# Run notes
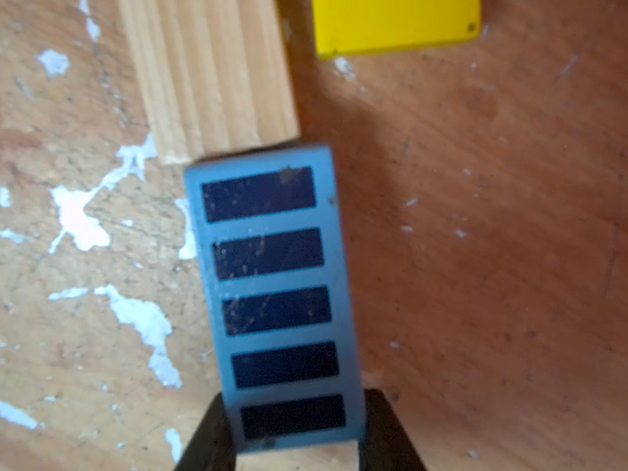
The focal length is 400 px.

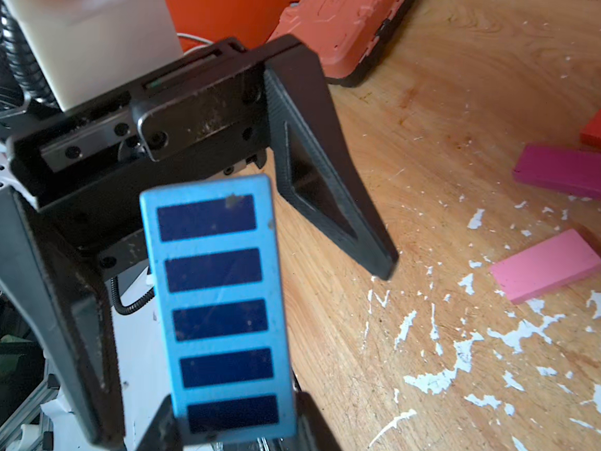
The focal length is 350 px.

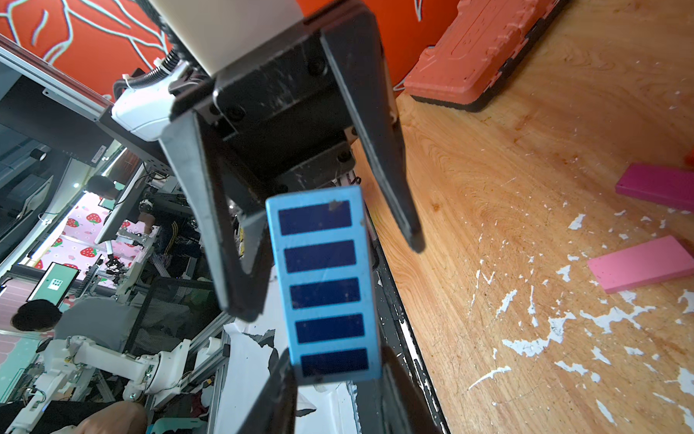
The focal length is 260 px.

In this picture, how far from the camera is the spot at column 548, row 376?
about 0.254 m
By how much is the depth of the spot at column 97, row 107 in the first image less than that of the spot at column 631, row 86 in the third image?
0.219 m
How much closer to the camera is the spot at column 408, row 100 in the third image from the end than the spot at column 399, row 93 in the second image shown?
0.361 m
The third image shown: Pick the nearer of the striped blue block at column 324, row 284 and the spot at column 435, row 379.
the striped blue block at column 324, row 284
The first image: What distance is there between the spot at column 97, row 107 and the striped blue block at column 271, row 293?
about 0.058 m
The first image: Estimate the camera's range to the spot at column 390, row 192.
about 0.096 m
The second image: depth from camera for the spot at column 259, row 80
about 0.140 m
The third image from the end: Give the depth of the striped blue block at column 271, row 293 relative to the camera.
about 0.086 m
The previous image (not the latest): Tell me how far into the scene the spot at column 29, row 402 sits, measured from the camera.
about 0.638 m
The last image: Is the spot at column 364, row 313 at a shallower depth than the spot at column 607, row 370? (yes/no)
yes
